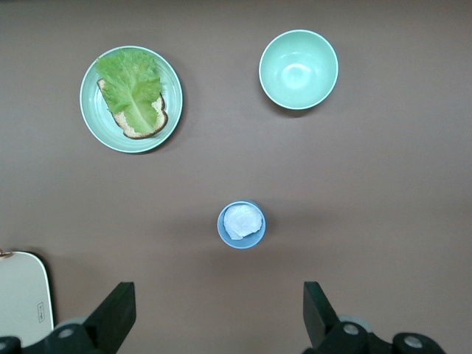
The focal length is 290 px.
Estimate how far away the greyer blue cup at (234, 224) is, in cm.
51.4
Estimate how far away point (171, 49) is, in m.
0.551
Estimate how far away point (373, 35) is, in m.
0.527
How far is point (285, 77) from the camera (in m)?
0.532
